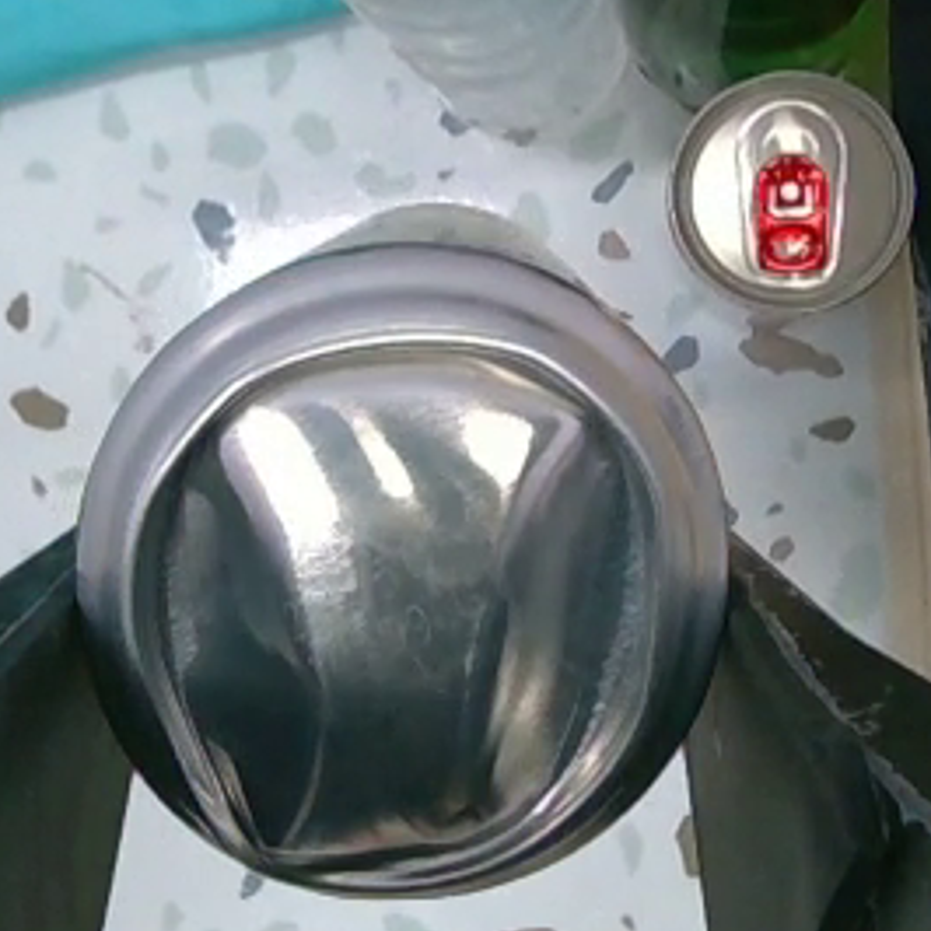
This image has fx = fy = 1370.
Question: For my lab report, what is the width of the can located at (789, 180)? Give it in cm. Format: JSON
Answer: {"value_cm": 5.0}

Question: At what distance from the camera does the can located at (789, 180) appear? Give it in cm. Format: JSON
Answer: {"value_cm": 28.8}

